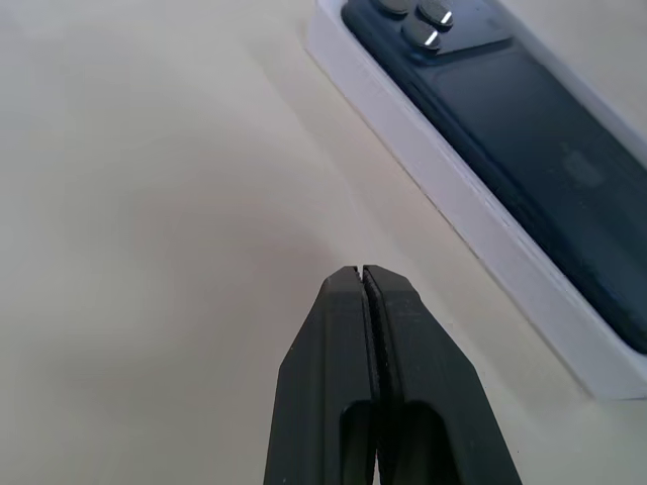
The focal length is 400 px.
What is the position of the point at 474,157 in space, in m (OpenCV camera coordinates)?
(0.052, -0.031, 0.138)

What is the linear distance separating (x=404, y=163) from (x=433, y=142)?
14 mm

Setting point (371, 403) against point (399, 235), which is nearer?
point (371, 403)

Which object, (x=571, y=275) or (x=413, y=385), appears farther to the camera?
(x=571, y=275)

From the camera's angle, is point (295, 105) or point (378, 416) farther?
point (295, 105)

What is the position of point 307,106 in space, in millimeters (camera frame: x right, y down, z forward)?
(-6, -54, 156)

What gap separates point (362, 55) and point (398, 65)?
14 millimetres

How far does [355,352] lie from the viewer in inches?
2.50

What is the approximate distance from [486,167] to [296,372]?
0.107 m

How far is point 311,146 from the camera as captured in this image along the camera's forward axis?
0.487ft

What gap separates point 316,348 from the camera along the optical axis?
0.211ft

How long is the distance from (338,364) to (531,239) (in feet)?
0.319

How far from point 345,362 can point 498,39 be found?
16.7cm

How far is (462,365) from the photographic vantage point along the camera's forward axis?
0.063 metres

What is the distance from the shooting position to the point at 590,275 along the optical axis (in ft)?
0.417

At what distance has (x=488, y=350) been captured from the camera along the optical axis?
0.129m

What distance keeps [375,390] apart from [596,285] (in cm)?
10.4

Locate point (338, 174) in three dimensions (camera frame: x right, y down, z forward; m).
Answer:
(0.005, -0.026, 0.146)

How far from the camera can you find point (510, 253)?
13.3 cm

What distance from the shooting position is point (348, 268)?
0.088 metres

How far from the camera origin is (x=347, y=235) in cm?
13.6
